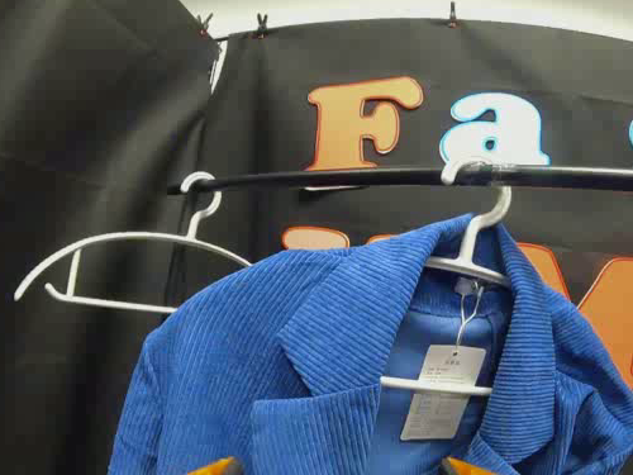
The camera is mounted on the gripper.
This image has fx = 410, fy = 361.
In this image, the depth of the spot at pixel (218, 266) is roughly 35.0 inches.
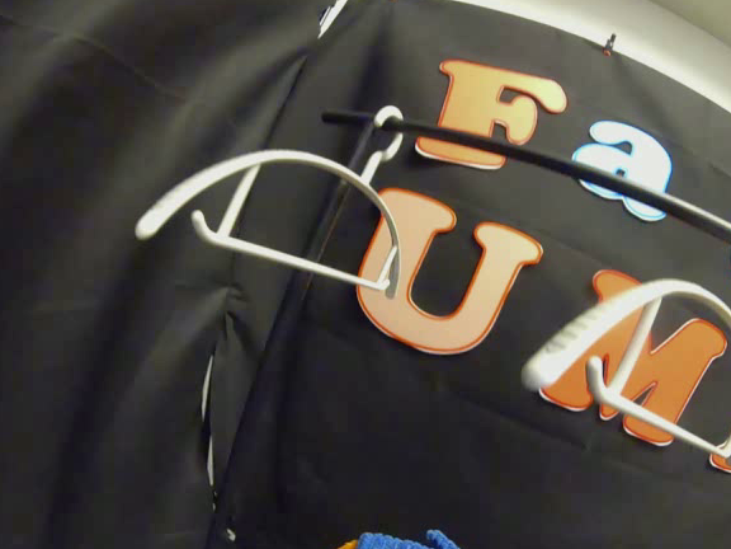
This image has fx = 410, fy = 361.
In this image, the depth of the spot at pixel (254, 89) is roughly 26.0 inches.
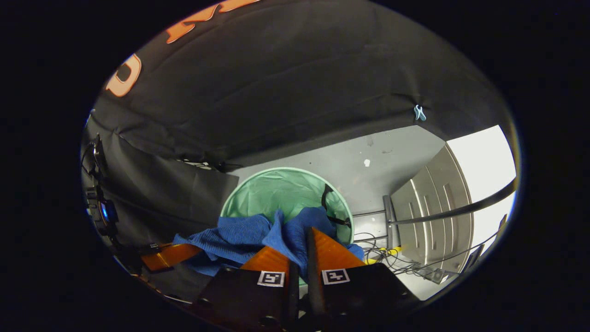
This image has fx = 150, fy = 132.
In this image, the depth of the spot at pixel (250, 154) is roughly 40.7 inches.
